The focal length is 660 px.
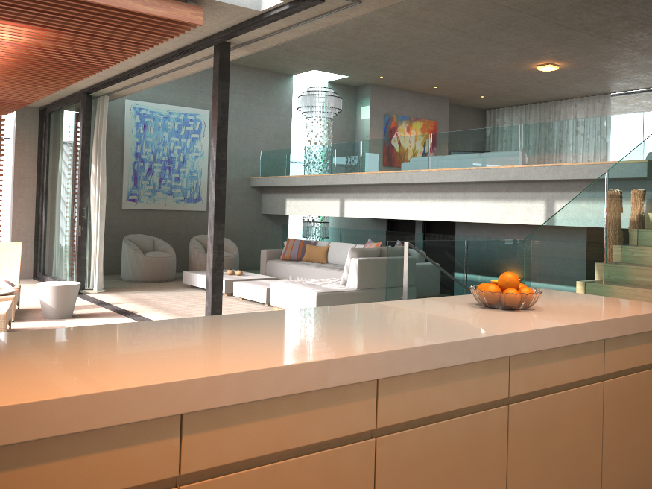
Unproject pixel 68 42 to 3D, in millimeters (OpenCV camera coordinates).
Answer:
(-2357, -1843, 5968)

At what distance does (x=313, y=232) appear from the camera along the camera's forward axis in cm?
1354

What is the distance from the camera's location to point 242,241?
1399 centimetres

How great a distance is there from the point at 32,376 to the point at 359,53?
450 inches

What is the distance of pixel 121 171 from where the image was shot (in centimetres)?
1236

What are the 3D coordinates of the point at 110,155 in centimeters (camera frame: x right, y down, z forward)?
(-399, -166, 1222)

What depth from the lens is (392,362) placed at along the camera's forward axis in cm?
196

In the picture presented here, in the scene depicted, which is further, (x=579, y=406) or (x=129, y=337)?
(x=579, y=406)

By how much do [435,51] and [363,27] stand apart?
195 centimetres

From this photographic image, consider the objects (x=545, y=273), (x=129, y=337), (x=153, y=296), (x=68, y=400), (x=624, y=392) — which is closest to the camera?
(x=68, y=400)

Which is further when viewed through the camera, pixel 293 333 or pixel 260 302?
pixel 260 302

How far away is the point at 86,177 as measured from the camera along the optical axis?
10.0m

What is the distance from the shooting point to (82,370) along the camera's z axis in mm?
1638

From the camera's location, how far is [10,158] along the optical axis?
18.0 metres

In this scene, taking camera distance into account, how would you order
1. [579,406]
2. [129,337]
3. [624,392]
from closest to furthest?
[129,337], [579,406], [624,392]

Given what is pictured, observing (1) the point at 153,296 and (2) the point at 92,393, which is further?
(1) the point at 153,296

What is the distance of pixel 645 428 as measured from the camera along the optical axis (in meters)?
2.92

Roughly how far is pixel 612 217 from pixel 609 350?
426 centimetres

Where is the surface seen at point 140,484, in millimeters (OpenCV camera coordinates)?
(-420, 543, 1544)

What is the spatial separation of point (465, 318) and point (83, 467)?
1.55m

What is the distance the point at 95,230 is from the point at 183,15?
18.8 feet

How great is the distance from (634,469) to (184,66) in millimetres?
6338

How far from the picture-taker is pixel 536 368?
242 cm
